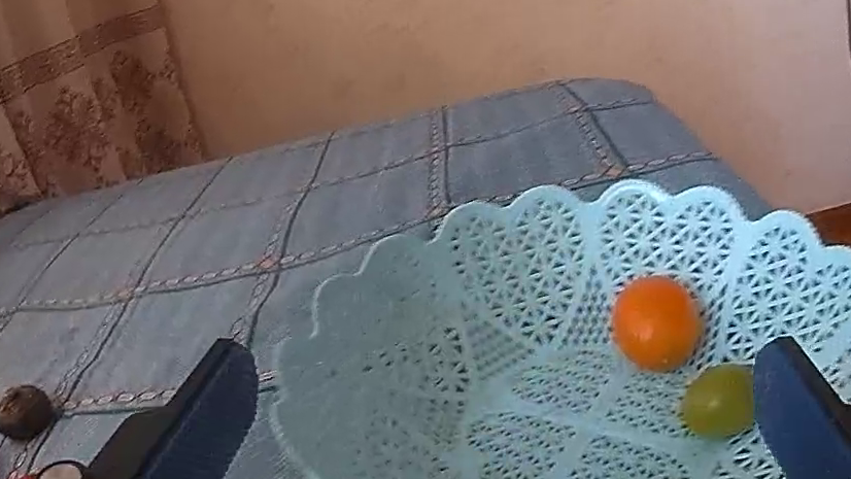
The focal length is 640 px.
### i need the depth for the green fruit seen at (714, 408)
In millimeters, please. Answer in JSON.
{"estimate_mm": 202}

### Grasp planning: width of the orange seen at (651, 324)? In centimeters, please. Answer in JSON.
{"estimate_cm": 3.7}

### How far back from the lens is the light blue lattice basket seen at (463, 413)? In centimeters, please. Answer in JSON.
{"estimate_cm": 24.9}

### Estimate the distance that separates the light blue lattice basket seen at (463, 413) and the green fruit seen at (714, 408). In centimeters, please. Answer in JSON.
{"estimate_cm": 10.3}

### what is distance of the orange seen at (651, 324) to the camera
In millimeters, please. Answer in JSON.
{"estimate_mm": 244}

